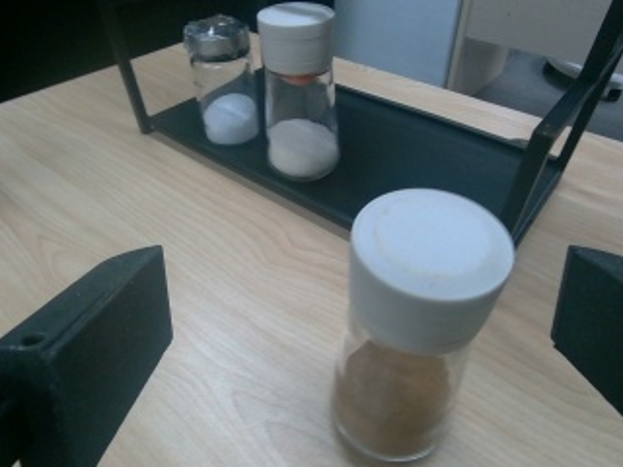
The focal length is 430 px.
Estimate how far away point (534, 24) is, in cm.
154.7
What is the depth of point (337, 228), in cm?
42.6
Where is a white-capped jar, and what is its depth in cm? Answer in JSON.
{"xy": [294, 24], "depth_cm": 32.8}
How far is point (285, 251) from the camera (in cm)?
40.2
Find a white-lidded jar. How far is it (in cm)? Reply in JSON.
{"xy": [433, 246], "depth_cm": 17.7}
